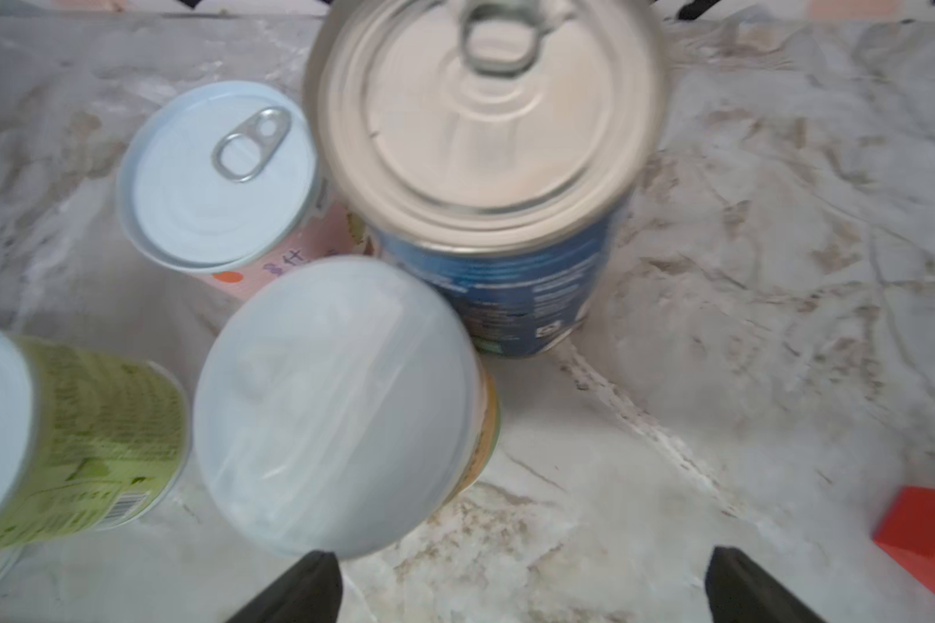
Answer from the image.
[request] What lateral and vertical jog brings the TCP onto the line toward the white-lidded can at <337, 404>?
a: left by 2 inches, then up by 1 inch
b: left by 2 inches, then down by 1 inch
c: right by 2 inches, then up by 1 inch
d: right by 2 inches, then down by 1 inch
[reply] a
